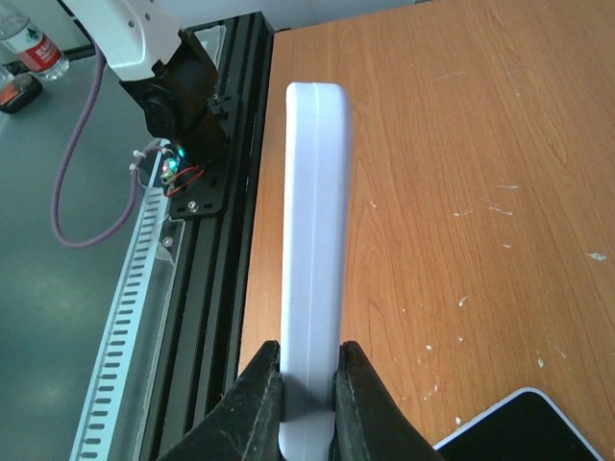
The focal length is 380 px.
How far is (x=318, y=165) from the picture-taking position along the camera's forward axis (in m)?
0.066

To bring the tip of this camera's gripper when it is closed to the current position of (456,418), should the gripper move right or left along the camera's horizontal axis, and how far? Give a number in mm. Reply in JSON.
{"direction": "right", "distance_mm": 114}

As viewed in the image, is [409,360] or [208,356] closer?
[409,360]

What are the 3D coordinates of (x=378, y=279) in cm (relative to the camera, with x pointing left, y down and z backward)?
(-6.7, 4.9, -35.8)

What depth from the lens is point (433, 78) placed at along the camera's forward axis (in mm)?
470

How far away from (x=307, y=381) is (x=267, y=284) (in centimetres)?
31.5

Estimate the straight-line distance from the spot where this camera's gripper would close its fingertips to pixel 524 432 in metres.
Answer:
0.257

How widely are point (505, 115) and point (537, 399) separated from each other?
0.294m

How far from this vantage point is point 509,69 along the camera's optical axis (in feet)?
1.468

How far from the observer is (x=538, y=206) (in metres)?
0.355

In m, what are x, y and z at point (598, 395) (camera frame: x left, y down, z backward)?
(-0.215, 0.123, -0.274)

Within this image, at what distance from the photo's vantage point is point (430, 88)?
46.2cm

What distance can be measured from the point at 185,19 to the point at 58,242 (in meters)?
0.443

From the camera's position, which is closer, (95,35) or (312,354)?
(312,354)

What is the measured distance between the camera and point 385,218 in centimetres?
38.9

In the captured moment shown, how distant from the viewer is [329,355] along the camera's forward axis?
7.3 centimetres

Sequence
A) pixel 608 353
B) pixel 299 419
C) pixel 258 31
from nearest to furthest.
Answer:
pixel 299 419 < pixel 608 353 < pixel 258 31

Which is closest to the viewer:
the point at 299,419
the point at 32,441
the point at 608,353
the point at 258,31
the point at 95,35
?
the point at 299,419

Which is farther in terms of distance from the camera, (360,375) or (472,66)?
(472,66)

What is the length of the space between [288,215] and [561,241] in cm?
35.4

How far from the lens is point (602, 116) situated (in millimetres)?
386

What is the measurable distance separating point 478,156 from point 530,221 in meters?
0.090

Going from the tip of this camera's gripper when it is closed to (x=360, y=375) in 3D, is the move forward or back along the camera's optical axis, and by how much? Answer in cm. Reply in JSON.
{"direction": "back", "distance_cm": 2.4}

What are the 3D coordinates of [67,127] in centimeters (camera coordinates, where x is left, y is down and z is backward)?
(38.8, -16.4, -60.3)

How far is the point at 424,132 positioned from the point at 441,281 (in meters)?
0.184

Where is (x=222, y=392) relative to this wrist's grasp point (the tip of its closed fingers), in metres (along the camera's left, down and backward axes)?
(0.080, 0.120, -0.252)

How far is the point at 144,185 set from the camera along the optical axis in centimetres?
49.4
